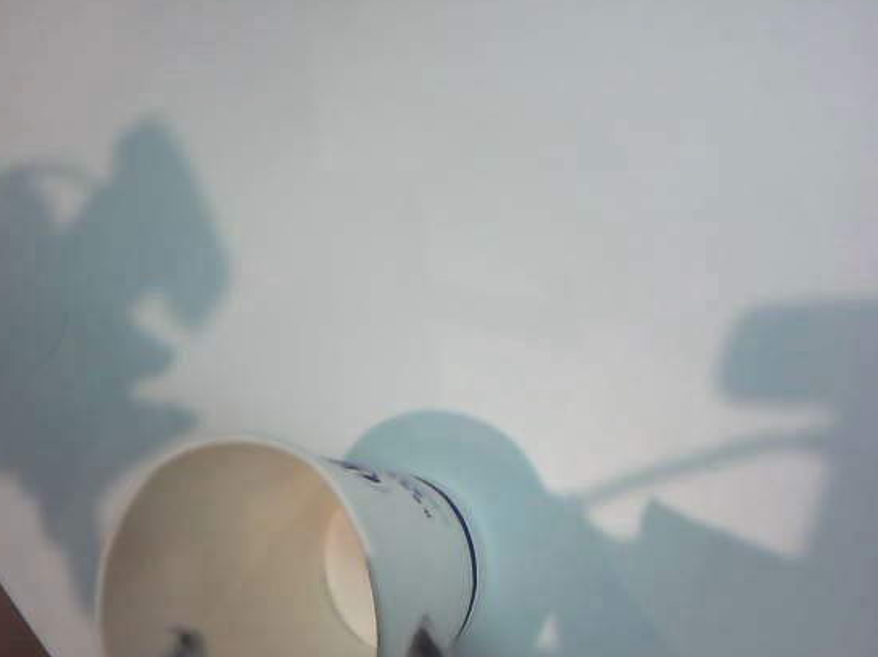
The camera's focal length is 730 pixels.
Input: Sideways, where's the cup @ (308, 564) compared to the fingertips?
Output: 1.6 cm to the left.
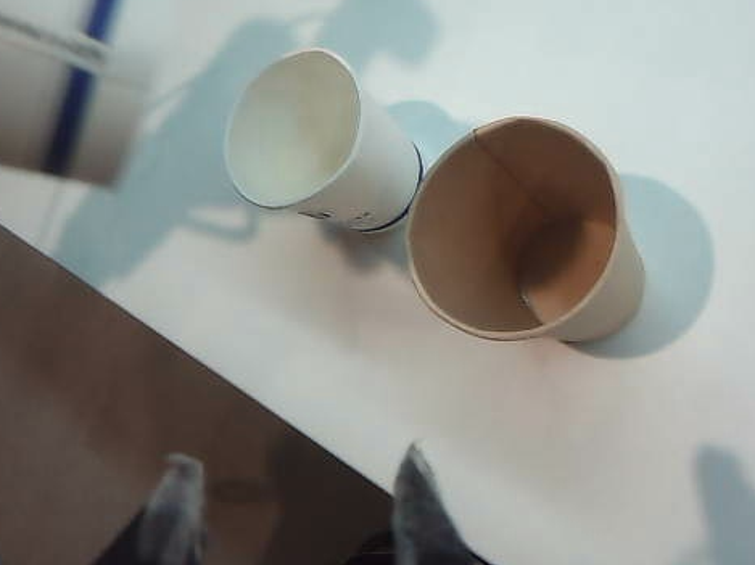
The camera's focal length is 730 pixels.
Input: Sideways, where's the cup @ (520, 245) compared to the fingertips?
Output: 7.1 cm to the right.
